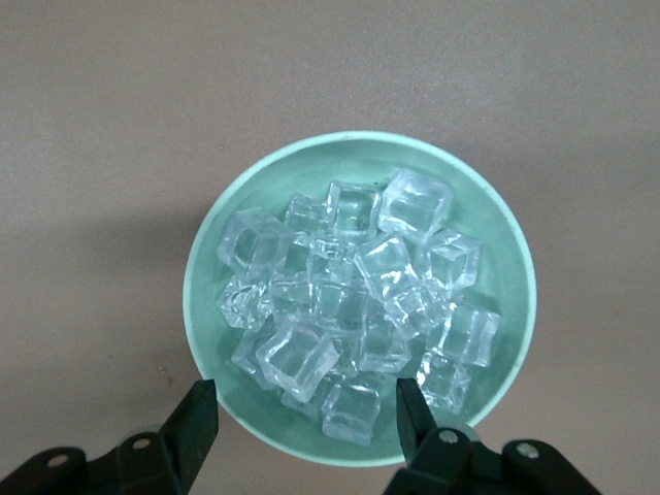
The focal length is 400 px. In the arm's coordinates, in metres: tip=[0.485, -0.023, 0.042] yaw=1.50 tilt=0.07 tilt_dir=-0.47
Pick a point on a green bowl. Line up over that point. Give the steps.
Green bowl: pixel (367, 157)
Going straight down, the gripper lands at: (307, 386)
Error right in the image: about 0.025 m
Error up in the image: about 0.095 m
Image right, in the arm's axes = (cos(yaw), sin(yaw)) = (cos(1.50), sin(1.50)) = (0.071, 0.997)
Image up, in the arm's axes = (-sin(yaw), cos(yaw)) = (-0.997, 0.071)
Move = error right * image right + error up * image up = 0.025 * (0.071, 0.997) + 0.095 * (-0.997, 0.071) = (-0.093, 0.032) m
New position = tip + move = (0.485, -0.023) + (-0.093, 0.032) = (0.392, 0.009) m
Distance to move = sqrt((-0.093)^2 + 0.032^2) = 0.098 m
Lined up to begin with (within 0.02 m)? 0.098 >= 0.02, so no
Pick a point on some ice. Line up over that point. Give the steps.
Ice: pixel (416, 200)
Going straight down, the gripper lands at: (307, 386)
Error right in the image: about 0.045 m
Error up in the image: about 0.078 m
Image right, in the arm's axes = (cos(yaw), sin(yaw)) = (cos(1.50), sin(1.50)) = (0.071, 0.997)
Image up, in the arm's axes = (-sin(yaw), cos(yaw)) = (-0.997, 0.071)
Move = error right * image right + error up * image up = 0.045 * (0.071, 0.997) + 0.078 * (-0.997, 0.071) = (-0.075, 0.050) m
New position = tip + move = (0.485, -0.023) + (-0.075, 0.050) = (0.410, 0.027) m
Distance to move = sqrt((-0.075)^2 + 0.050^2) = 0.090 m
Lined up to begin with (within 0.02 m)? 0.090 >= 0.02, so no
